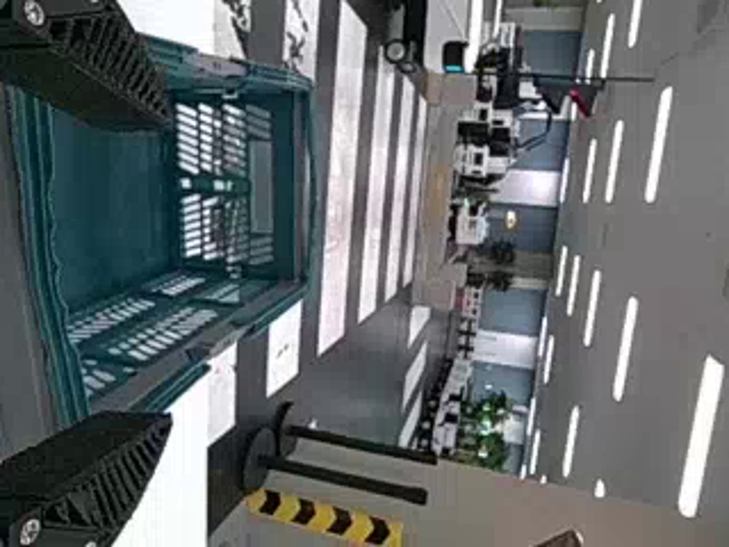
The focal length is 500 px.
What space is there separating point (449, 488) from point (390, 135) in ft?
9.925

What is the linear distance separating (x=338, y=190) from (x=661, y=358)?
3.592m

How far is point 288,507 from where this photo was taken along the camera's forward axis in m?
2.473

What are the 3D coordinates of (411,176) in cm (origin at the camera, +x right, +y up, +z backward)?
(52.2, 109.4, -558.7)

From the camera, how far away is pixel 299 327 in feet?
9.561

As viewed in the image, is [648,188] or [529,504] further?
[648,188]

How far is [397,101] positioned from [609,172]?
4.971 metres

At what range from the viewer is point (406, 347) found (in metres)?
6.771

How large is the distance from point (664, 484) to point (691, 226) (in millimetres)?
2245

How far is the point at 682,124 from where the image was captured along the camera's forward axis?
4.927 metres

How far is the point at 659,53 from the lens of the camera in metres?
5.961

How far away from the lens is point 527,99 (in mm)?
10106

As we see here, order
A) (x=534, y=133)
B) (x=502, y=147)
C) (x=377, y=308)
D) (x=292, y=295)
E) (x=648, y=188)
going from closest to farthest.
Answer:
(x=292, y=295) < (x=377, y=308) < (x=648, y=188) < (x=502, y=147) < (x=534, y=133)

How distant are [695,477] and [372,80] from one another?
3.793 m

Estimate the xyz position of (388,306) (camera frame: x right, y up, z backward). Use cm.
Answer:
(24.9, -35.1, -526.1)

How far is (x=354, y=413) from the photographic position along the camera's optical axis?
4448 mm

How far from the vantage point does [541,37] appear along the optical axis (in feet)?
39.188

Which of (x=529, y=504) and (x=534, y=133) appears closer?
(x=529, y=504)

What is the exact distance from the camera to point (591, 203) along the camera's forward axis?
9.173 m

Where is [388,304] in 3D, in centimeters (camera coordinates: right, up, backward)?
(24.9, -32.6, -525.1)

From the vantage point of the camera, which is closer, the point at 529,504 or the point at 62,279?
the point at 62,279

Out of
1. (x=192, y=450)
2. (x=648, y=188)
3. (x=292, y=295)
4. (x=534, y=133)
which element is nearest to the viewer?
(x=292, y=295)

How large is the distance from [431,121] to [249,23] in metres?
4.697
